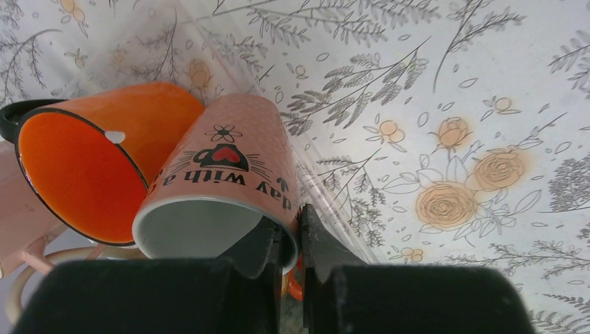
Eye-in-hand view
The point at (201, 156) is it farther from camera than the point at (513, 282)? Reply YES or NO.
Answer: NO
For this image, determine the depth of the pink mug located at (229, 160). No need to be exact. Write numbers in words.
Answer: twelve centimetres
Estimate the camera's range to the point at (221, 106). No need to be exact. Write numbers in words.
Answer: sixteen centimetres
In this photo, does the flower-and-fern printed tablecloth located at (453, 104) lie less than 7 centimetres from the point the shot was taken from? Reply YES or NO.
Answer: NO
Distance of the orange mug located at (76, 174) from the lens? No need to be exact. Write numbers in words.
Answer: nineteen centimetres
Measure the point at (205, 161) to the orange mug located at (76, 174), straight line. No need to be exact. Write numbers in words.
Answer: twelve centimetres
